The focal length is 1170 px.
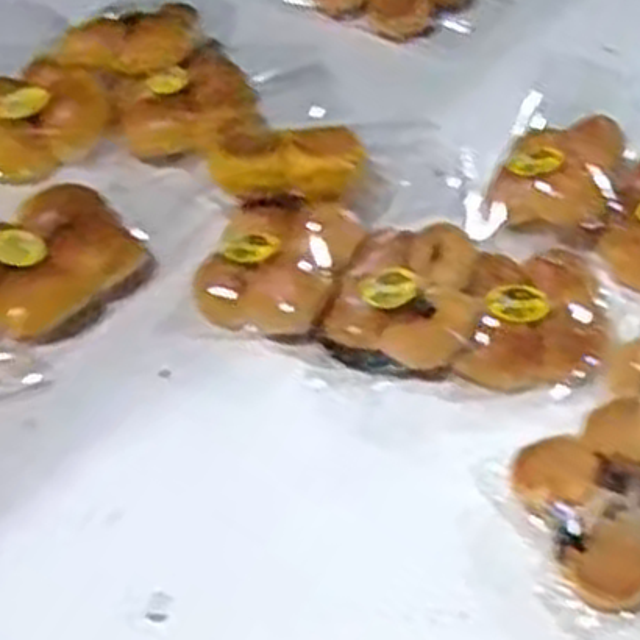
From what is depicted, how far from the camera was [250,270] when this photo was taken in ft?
2.734

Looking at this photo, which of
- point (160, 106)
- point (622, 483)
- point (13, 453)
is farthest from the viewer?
point (160, 106)

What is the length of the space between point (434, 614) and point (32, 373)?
0.321m

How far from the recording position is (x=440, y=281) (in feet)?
2.654

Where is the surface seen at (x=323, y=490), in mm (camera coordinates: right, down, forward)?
(3, 107, 757)

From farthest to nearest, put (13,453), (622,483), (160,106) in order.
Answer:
(160,106), (13,453), (622,483)

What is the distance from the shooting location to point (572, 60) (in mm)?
1030

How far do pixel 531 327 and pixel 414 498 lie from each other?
141mm

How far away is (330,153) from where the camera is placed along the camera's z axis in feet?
2.825

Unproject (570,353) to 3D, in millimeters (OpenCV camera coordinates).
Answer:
(171, 23, 793)

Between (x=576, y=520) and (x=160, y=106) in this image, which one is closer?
(x=576, y=520)

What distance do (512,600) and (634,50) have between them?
56.2 cm

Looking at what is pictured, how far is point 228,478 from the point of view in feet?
2.531

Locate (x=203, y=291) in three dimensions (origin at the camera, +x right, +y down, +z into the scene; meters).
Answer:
(-0.081, -0.021, 0.841)

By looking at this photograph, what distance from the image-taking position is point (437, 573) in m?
0.712

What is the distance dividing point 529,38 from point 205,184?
34.3 centimetres

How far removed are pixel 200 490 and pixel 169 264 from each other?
0.611 ft

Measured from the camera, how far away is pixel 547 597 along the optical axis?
0.685 meters

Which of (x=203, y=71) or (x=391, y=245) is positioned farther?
(x=203, y=71)

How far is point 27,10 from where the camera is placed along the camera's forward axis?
1.094 meters

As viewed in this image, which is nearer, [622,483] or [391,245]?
[622,483]

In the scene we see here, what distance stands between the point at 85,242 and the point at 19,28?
31.3cm

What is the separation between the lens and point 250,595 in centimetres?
72.2
